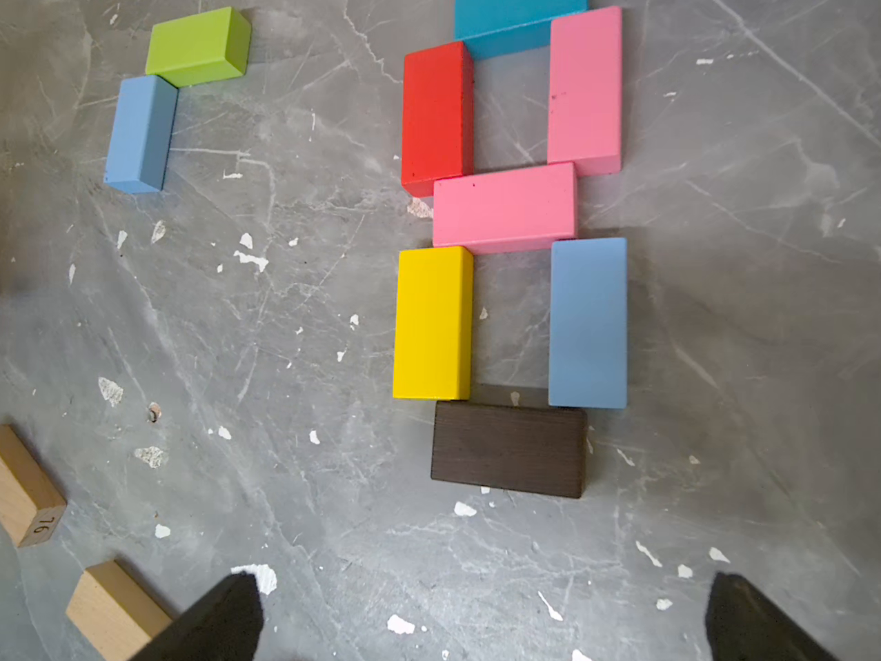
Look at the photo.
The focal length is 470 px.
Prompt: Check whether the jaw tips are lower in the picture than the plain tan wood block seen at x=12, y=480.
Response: Yep

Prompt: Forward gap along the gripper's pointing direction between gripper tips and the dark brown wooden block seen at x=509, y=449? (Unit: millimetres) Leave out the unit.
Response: 79

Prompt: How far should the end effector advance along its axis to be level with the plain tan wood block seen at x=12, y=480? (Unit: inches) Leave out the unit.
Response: 5.2

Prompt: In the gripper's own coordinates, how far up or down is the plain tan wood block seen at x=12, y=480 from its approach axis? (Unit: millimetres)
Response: 94 down

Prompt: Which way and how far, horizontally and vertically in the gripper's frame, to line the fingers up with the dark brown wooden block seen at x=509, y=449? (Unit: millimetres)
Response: 13 right and 28 down

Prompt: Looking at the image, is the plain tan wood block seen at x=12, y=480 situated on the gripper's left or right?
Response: left

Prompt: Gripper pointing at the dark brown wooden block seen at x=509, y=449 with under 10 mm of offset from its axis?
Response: Nope

